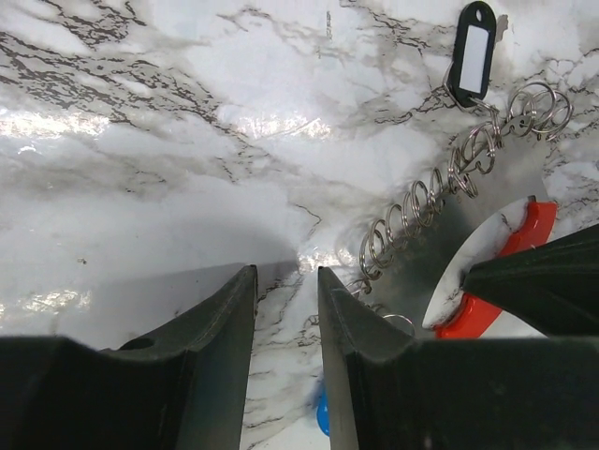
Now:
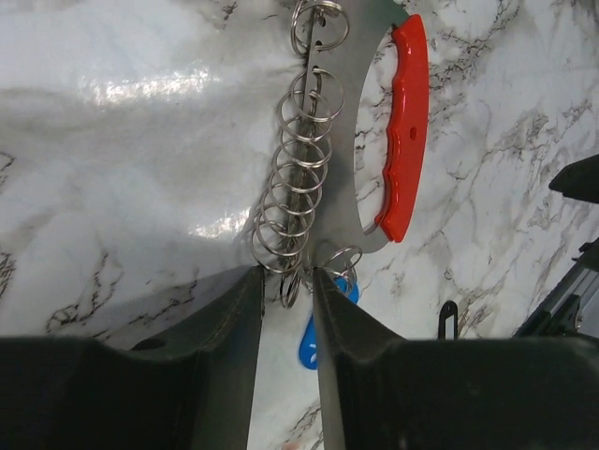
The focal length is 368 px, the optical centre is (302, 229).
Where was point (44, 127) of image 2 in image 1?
[339, 204]
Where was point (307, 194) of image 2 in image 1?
moved
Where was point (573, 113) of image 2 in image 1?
out of view
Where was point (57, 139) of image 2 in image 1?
[343, 211]
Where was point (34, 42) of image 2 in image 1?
[349, 156]
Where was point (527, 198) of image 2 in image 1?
out of view
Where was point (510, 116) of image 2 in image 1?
out of view
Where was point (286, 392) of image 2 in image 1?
hidden
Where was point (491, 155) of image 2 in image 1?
out of view
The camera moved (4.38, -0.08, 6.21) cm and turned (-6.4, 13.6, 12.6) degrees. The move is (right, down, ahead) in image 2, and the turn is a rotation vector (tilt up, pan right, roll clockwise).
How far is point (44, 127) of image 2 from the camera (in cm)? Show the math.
Same point in image 1: (339, 204)
Lens distortion: small
With the camera's turn undone = (339, 204) rotated by (6.4, -13.6, -12.6) degrees = (241, 164)
Disparity in x = 241 - 44 = 197 px
Pixels from centre = 241 - 302 = -61 px
Depth = (focal length · move right - pixels from centre · move ahead) / disparity = (368 · 4.38 - (-61) · 6.21) / 197 = (1611.84 - (-378.81)) / 197 = 1990.65 / 197 = 10.1 cm
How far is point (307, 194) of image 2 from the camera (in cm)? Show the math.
Same point in image 1: it moved, so can't triangulate
Depth ≈ 15.6 cm
